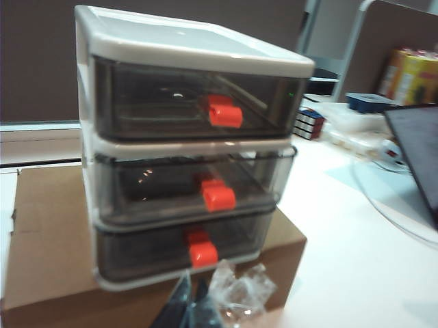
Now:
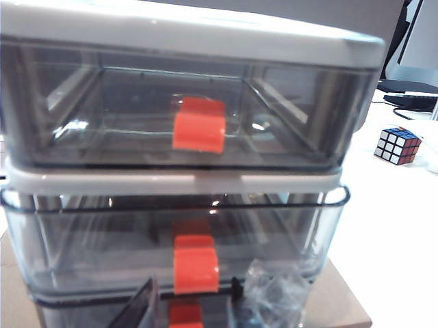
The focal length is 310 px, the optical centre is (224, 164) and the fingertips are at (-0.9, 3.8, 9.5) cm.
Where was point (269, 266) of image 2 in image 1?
[250, 201]
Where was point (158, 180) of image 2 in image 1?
[193, 146]
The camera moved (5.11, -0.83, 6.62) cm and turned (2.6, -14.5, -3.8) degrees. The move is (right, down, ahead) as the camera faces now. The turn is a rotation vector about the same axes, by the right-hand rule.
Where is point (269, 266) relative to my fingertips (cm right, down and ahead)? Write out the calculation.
In image 1: (250, 201)
Lens distortion: small
Without the rotation = (250, 201) rotated by (-2.6, 14.5, 3.8) degrees = (330, 222)
Disparity in x = 330 − 269 = 61 px
Pixels from centre = 330 − 224 = 106 px
Depth = (focal length × move right − pixels from centre × move ahead) / disparity = (310 × 5.11 − 106 × 6.62) / 61 = (1584.1 − 701.72) / 61 = 882.38 / 61 = 14.5 cm
Right of the camera = (x − centre x) × depth / focal length = (269 − 224) × 14.5 / 310 = 2.1 cm
Down from the camera = (y − centre y) × depth / focal length = (266 − 164) × 14.5 / 310 = 4.8 cm
From the fingertips = (right, down, depth) − fingertips = (2.1, 4.8, 14.5) − (-0.9, 3.8, 9.5) = (3.0, 1.0, 5.0) cm
Would the fingertips close on that exact spot? no
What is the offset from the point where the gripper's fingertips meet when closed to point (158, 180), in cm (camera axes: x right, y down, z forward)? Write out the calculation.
In image 1: (193, 146)
Lens distortion: small
Without the rotation = (193, 146) rotated by (-2.6, 14.5, 3.8) degrees = (273, 161)
Disparity in x = 273 − 158 = 115 px
Pixels from centre = 273 − 224 = 49 px
Depth = (focal length × move right − pixels from centre × move ahead) / disparity = (310 × 5.11 − 49 × 6.62) / 115 = (1584.1 − 324.38) / 115 = 1259.72 / 115 = 11.0 cm
Right of the camera = (x − centre x) × depth / focal length = (158 − 224) × 11.0 / 310 = -2.3 cm
Down from the camera = (y − centre y) × depth / focal length = (180 − 164) × 11.0 / 310 = 0.6 cm
From the fingertips = (right, down, depth) − fingertips = (-2.3, 0.6, 11.0) − (-0.9, 3.8, 9.5) = (-1.4, -3.2, 1.5) cm
Would the fingertips close on that exact spot? no
